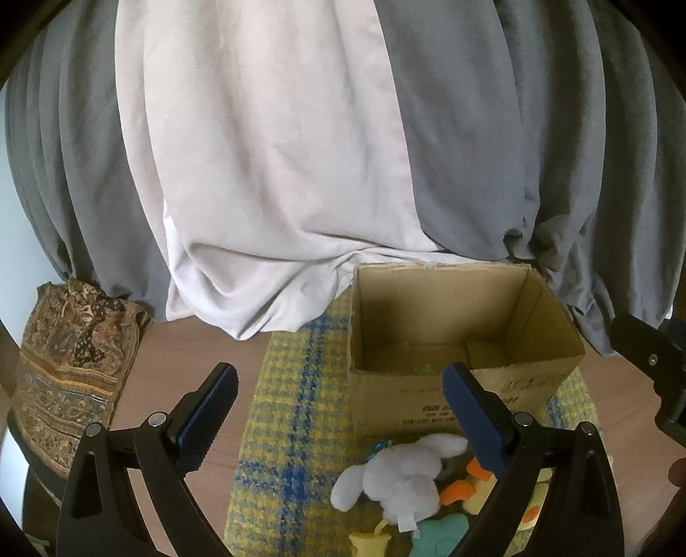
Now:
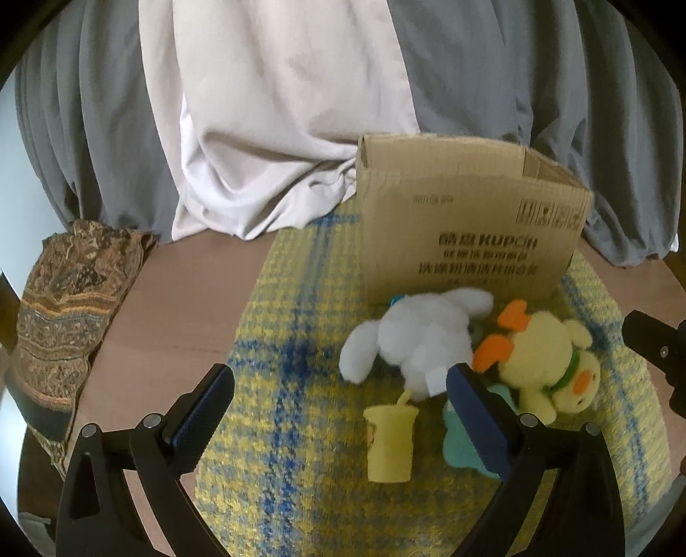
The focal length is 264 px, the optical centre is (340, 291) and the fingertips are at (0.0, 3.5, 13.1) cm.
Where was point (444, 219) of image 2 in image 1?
[429, 399]
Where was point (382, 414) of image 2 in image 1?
[363, 542]
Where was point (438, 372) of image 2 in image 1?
[408, 518]
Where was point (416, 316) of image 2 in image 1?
[394, 474]
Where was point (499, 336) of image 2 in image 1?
[465, 482]
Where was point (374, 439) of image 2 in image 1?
[356, 556]
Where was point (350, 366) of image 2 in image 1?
[339, 500]
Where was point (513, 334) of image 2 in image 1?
[476, 482]
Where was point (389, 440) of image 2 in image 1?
out of view
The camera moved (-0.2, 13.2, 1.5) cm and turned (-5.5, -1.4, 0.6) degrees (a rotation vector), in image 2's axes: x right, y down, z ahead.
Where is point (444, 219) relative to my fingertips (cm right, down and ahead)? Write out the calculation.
In image 1: (429, 399)
Lens distortion: too large to triangulate
Depth ≈ 19.9 cm
Right of the camera ≈ 8.5 cm
Down from the camera ≈ -5.9 cm
Offset = (right, down, depth) - fingertips = (8.5, -5.9, 19.9) - (0.0, 3.5, 13.1) = (8.5, -9.4, 6.8) cm
If I closed now, would that point be between the fingertips? no
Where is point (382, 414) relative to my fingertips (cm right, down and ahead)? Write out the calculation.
In image 1: (363, 542)
Lens distortion: too large to triangulate
Depth ≈ 16.6 cm
Right of the camera ≈ 2.9 cm
Down from the camera ≈ 8.4 cm
Offset = (right, down, depth) - fingertips = (2.9, 8.4, 16.6) - (0.0, 3.5, 13.1) = (2.9, 4.9, 3.5) cm
If I closed now, would that point be between the fingertips? no
